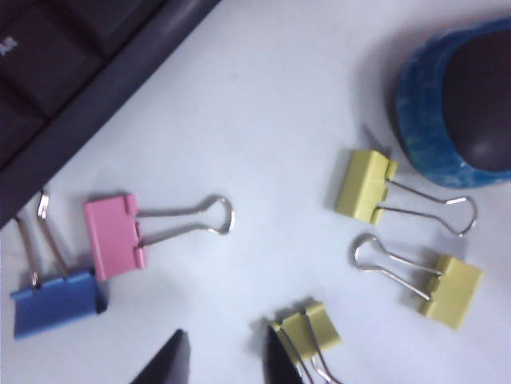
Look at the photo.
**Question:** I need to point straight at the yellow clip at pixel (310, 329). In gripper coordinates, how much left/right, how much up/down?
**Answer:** right 2.6 cm, then down 2.8 cm

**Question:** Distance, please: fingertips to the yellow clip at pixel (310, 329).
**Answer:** 4.8 cm

